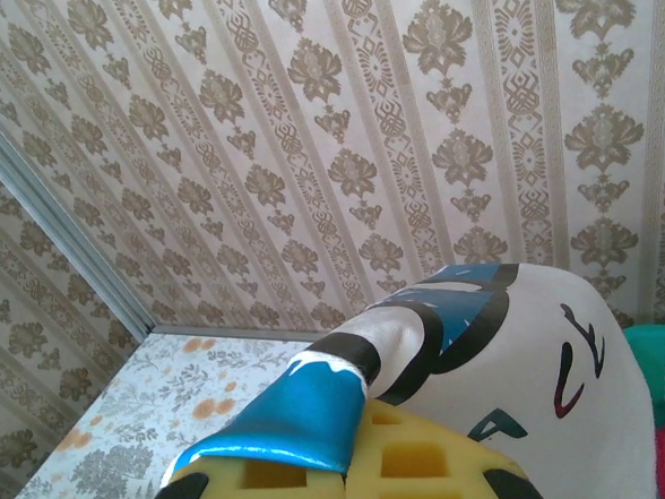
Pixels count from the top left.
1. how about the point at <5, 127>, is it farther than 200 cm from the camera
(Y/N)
N
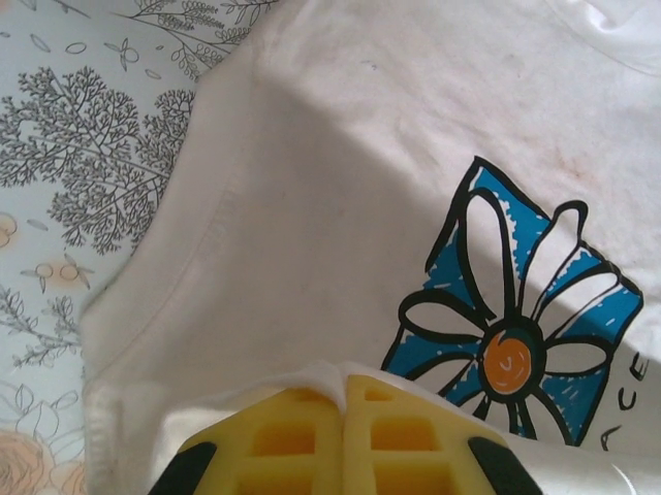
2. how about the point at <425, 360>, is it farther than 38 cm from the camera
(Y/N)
N
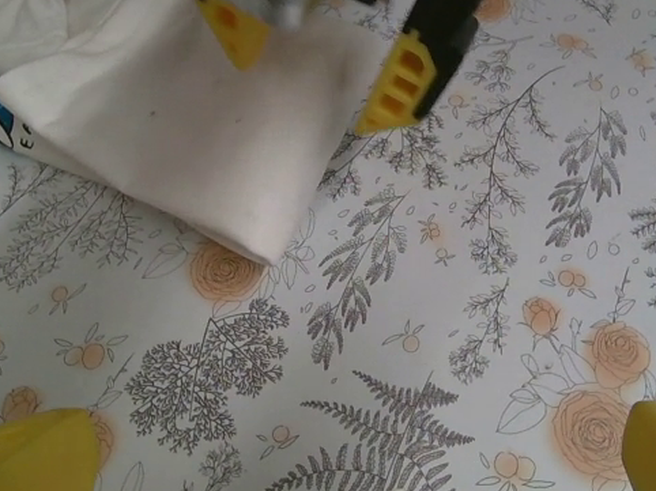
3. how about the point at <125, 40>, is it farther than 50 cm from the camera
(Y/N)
N
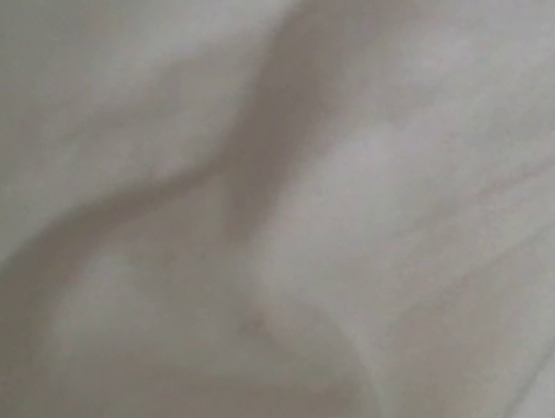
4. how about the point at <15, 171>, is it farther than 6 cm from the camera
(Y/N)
Y
